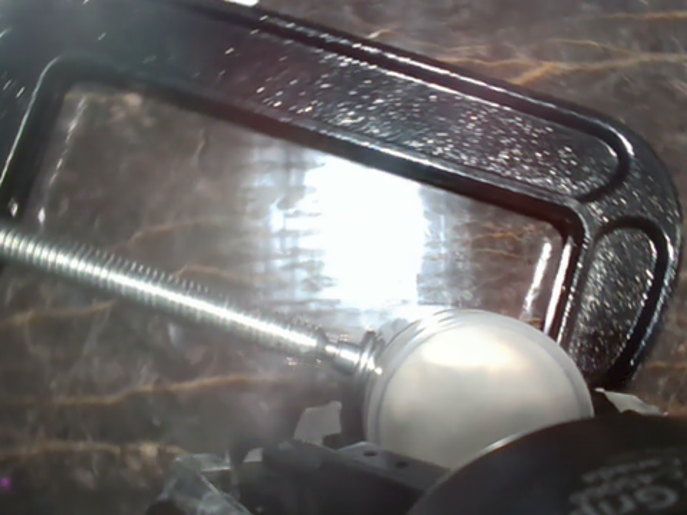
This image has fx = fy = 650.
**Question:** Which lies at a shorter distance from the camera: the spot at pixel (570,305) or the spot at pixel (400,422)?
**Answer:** The spot at pixel (400,422), it seems.

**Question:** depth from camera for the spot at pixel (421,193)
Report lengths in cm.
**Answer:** That's 27 cm.

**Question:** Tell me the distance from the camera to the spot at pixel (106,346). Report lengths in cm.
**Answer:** Roughly 27 cm.

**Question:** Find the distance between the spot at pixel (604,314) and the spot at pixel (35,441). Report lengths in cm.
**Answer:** Estimated: 23 cm.

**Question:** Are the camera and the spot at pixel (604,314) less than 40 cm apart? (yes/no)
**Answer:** yes

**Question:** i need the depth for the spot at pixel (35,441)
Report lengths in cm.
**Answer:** I'd say 26 cm.

